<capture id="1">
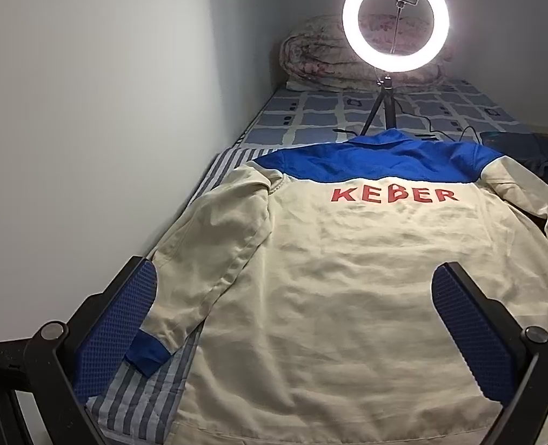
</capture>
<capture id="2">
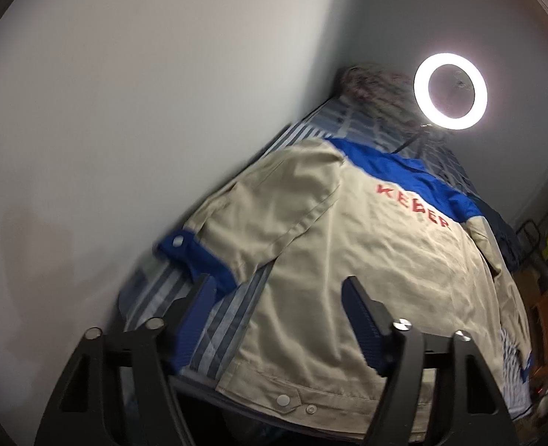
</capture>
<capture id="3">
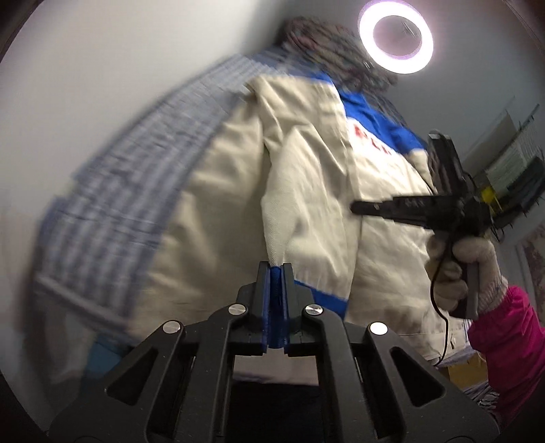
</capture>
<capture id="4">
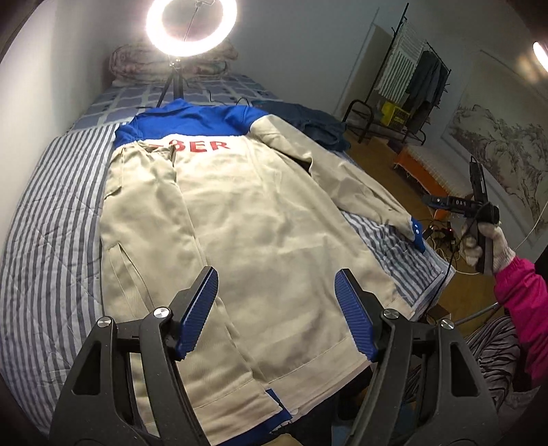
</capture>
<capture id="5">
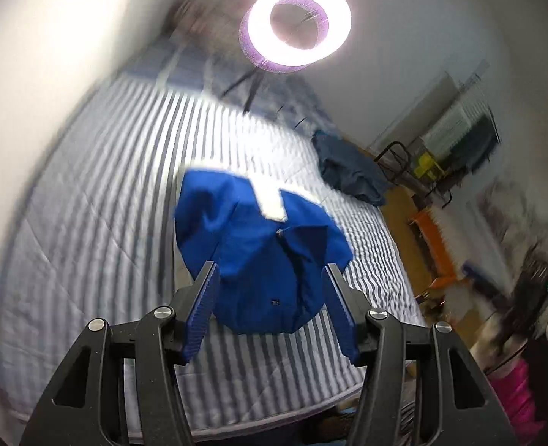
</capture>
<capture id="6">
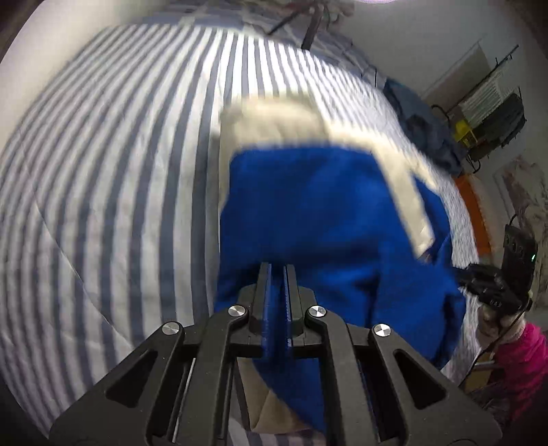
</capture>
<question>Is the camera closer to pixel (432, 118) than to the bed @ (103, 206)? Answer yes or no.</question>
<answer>No</answer>
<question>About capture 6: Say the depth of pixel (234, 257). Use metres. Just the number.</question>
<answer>0.115</answer>
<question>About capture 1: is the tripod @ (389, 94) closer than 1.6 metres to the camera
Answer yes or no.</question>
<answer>Yes</answer>
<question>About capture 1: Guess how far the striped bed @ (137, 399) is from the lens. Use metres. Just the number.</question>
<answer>0.332</answer>
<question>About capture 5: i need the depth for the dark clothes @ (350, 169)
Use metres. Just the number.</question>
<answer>0.713</answer>
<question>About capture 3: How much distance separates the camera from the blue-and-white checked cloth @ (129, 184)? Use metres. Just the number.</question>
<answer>0.184</answer>
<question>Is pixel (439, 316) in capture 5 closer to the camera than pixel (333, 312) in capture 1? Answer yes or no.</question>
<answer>No</answer>
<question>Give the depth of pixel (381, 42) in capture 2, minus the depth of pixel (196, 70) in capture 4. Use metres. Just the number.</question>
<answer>0.138</answer>
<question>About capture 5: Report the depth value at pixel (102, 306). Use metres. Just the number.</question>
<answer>0.233</answer>
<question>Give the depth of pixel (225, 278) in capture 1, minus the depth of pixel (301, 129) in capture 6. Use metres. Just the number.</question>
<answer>0.315</answer>
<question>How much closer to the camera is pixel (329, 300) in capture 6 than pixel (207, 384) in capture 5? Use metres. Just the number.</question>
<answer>0.136</answer>
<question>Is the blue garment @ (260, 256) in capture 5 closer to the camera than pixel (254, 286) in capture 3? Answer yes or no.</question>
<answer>No</answer>
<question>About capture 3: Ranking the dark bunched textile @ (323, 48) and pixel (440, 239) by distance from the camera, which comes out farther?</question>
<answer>dark bunched textile @ (323, 48)</answer>
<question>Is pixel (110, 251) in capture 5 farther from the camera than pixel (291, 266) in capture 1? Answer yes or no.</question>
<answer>No</answer>
